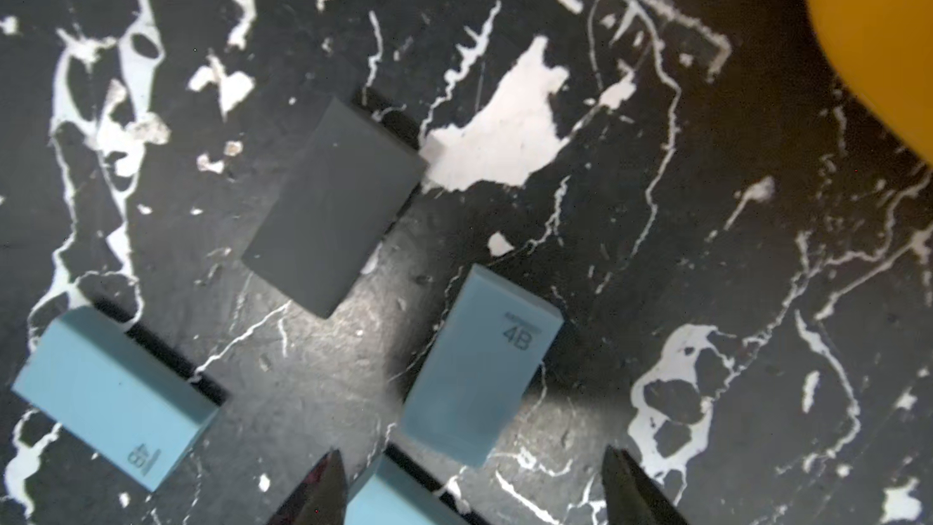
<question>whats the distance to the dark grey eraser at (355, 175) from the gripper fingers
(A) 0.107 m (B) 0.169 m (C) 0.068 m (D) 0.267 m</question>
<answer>C</answer>
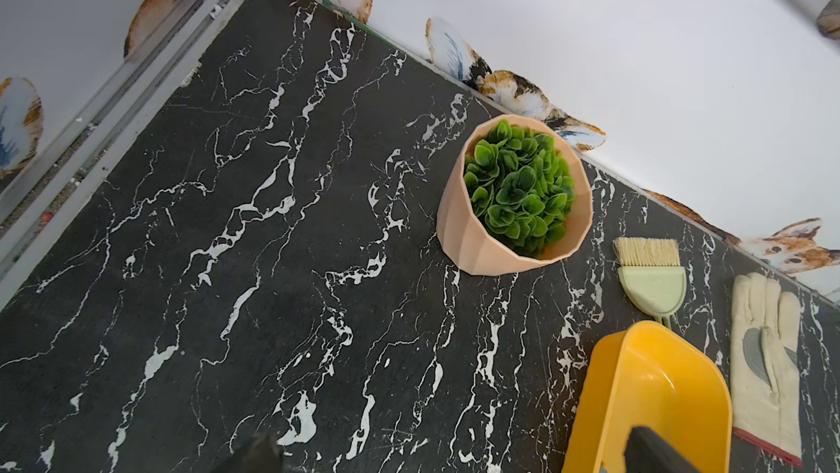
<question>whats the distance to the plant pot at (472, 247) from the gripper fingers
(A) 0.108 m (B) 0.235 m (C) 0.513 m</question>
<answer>B</answer>
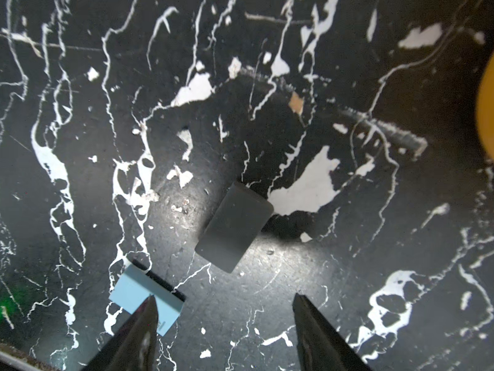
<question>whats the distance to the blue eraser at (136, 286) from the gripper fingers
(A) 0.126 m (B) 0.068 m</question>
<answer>B</answer>
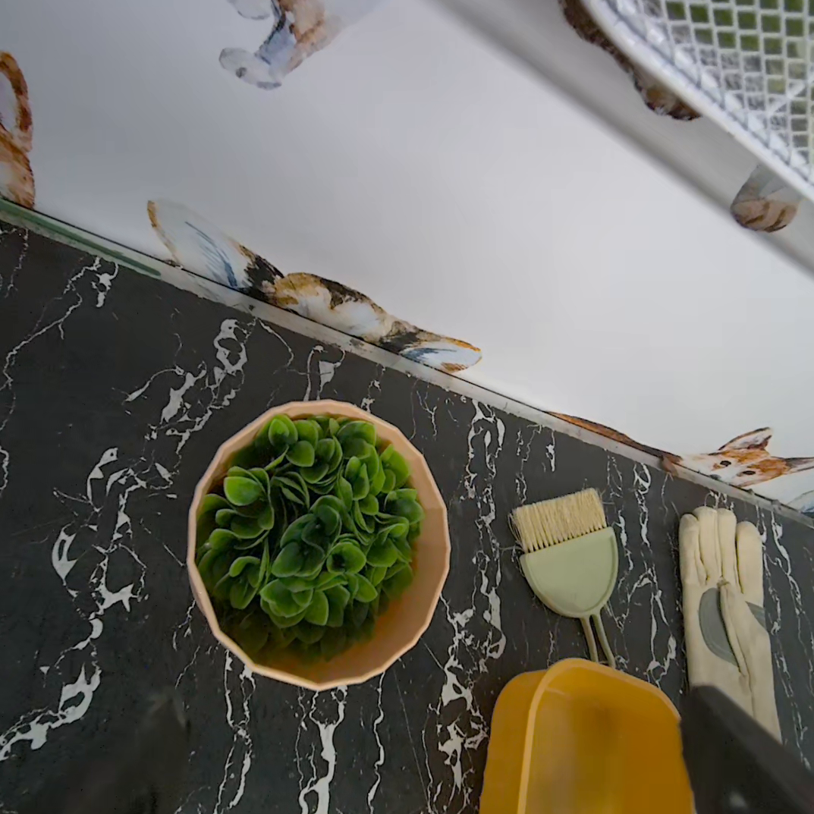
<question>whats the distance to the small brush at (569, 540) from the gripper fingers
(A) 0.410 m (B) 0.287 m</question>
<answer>A</answer>
